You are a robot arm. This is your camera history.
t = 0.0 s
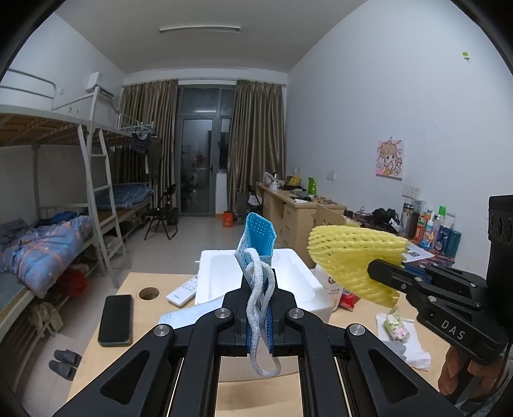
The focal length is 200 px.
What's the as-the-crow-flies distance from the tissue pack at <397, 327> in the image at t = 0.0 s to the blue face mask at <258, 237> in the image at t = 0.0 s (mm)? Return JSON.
{"value_mm": 421}

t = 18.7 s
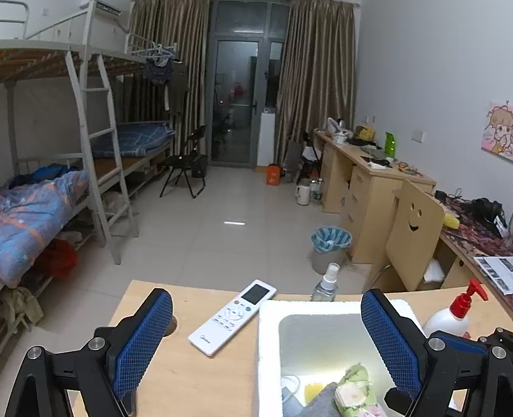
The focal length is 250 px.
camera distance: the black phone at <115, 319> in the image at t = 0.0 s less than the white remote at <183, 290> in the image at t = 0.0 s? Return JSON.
{"value": true}

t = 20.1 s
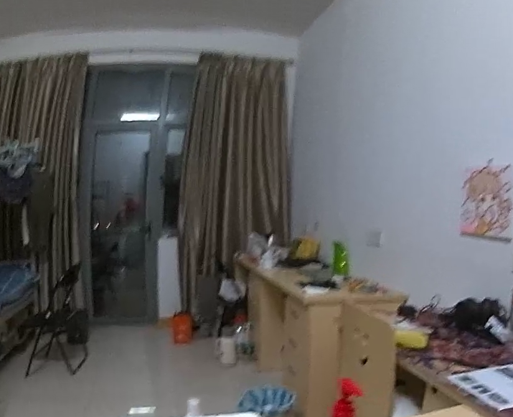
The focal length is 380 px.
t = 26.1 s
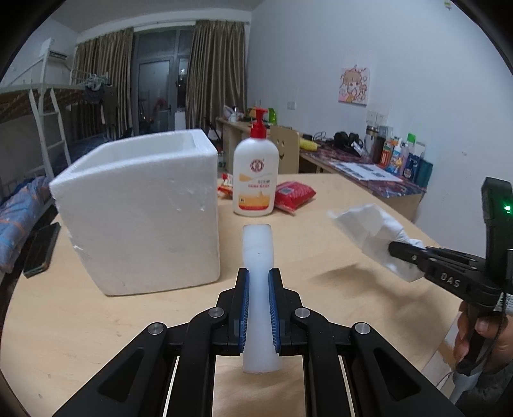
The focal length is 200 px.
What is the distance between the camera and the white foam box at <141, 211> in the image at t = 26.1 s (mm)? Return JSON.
{"value_mm": 153}

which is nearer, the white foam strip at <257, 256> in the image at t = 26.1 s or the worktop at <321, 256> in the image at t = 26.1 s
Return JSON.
{"value": "white foam strip"}

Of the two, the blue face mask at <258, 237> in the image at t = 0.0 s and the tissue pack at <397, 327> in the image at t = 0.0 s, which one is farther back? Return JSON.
{"value": "tissue pack"}

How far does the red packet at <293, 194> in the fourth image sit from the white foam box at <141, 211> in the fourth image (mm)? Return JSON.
{"value_mm": 303}

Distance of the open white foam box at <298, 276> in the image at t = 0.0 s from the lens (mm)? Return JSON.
{"value_mm": 307}

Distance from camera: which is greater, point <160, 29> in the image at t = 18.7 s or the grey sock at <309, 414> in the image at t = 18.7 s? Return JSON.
{"value": "point <160, 29> in the image at t = 18.7 s"}

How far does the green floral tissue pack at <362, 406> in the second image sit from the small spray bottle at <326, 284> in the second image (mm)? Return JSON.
{"value_mm": 205}

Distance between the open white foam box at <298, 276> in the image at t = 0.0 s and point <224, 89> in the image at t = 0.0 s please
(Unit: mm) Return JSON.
{"value_mm": 4032}

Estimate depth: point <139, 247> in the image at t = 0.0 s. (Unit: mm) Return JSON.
{"value_mm": 2256}

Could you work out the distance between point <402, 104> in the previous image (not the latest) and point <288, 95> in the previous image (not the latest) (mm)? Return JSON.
{"value_mm": 2077}

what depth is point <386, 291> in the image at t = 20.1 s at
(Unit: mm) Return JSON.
{"value_mm": 1933}

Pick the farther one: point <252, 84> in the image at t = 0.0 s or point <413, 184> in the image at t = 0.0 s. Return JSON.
{"value": "point <252, 84> in the image at t = 0.0 s"}

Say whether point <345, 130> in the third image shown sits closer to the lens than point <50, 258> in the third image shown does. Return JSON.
{"value": true}

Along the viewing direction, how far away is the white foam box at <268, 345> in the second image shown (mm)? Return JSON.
{"value_mm": 194}

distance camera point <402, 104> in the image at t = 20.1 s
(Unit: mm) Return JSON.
{"value_mm": 2033}

